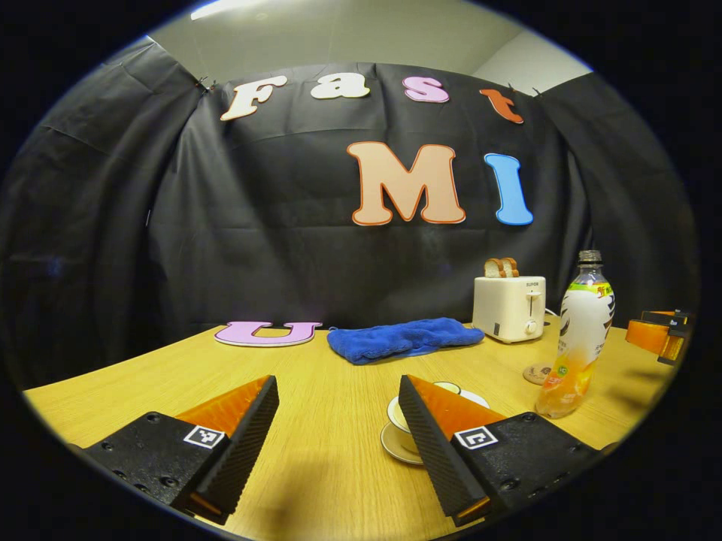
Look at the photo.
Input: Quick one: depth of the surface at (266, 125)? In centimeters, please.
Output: Somewhere near 66.3 centimeters.
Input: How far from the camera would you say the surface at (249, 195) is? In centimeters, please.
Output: Roughly 66.3 centimeters.
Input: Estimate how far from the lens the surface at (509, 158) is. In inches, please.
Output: Looks like 26.4 inches.
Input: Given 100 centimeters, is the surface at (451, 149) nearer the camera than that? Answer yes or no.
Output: Yes.
